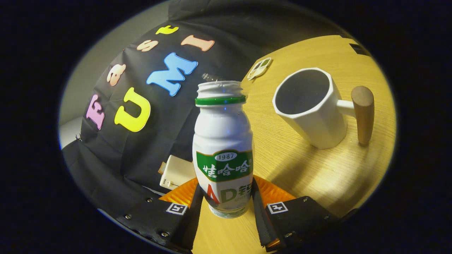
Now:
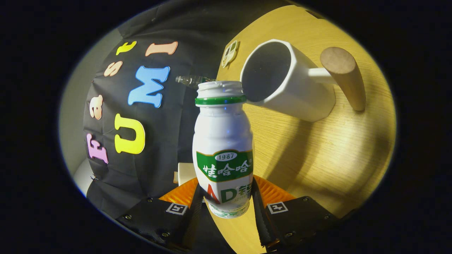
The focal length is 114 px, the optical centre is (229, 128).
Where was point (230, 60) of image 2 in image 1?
[258, 75]
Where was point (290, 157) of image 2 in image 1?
[290, 176]
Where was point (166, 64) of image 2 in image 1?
[196, 59]
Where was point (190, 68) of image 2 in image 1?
[216, 71]
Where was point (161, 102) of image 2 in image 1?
[177, 92]
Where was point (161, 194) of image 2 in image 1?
[139, 178]
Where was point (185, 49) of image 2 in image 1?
[218, 51]
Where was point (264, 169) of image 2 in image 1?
hidden
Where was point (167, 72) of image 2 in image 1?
[194, 66]
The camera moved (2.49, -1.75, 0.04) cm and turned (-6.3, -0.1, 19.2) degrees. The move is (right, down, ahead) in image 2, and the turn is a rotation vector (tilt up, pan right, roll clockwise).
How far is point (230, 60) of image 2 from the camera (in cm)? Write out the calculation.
Match in image 1: (258, 75)
Lens distortion: too large to triangulate
Depth ≈ 43.4 cm
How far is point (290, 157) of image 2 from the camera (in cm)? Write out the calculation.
Match in image 1: (290, 176)
Lens distortion: too large to triangulate
Depth ≈ 16.3 cm
